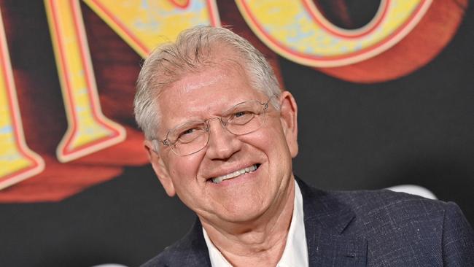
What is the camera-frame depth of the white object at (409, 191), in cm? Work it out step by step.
Edge pixels: (386, 188), (437, 199)
Actual size across the view: about 20.8 cm
Size in pixels = sqrt((437 - 386)^2 + (199 - 188)^2) = 52 px
Focal length: about 1410 px
Depth = focal length * actual size / size in pixels = 1410 * 20.8 / 52 = 564.0 cm
